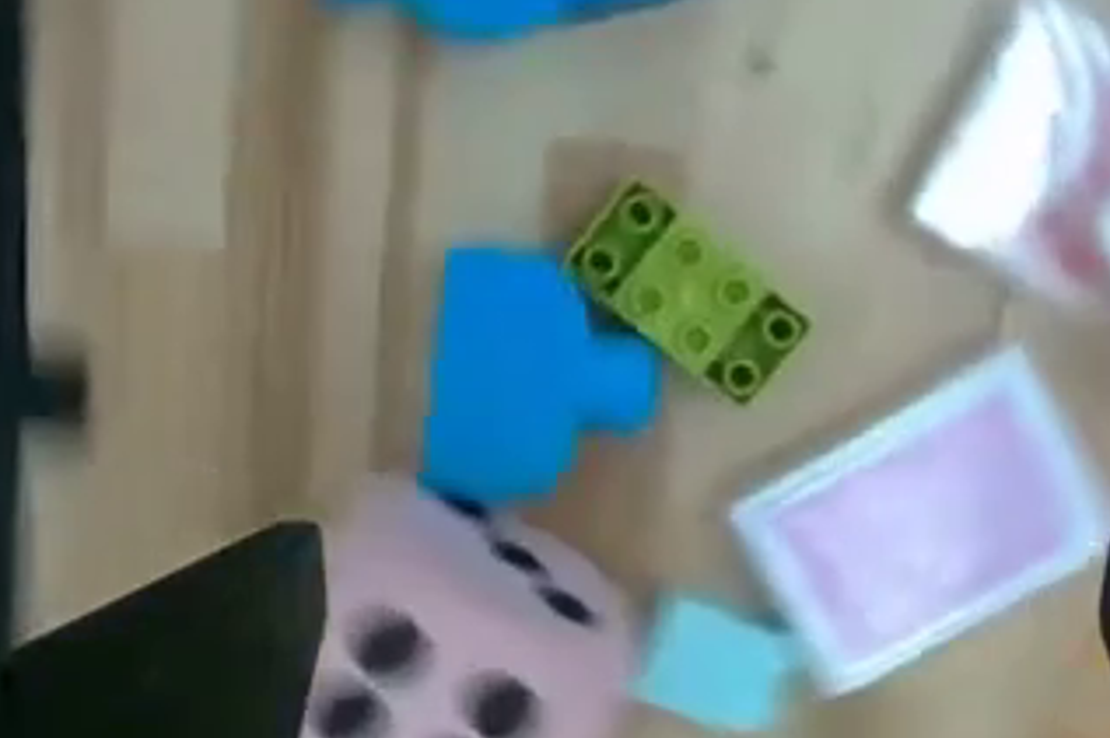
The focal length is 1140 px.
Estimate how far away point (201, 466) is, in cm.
32.1
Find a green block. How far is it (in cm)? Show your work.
Location: (684, 299)
Edge pixels: (593, 220), (774, 369)
Size in the image = √((774 - 593)² + (369 - 220)²) = 234 px
True size ≈ 6.3 cm
Distance from the camera = focal length · true size / size in the image = 1140 · 6.3 / 234 = 30.7 cm
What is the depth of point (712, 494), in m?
0.33
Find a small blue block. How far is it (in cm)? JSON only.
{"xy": [526, 375], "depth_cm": 29.1}
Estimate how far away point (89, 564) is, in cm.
32.4
